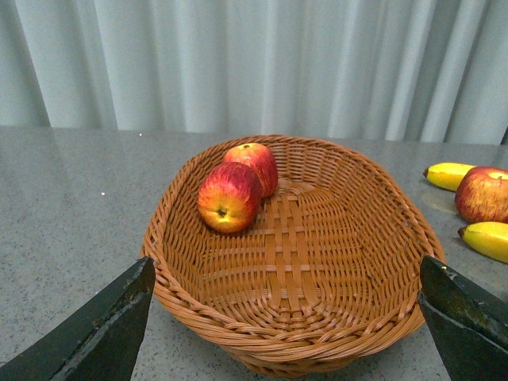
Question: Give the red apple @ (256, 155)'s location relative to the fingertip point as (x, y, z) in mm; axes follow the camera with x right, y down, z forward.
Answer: (-6, -68, 269)

